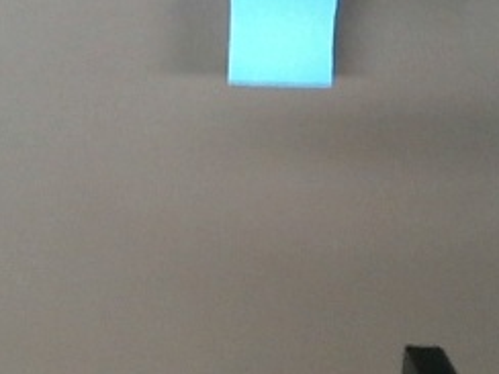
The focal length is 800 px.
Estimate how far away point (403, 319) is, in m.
0.553
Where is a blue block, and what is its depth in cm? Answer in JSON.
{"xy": [283, 9], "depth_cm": 44.1}
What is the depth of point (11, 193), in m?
0.540
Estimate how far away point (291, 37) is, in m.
0.445
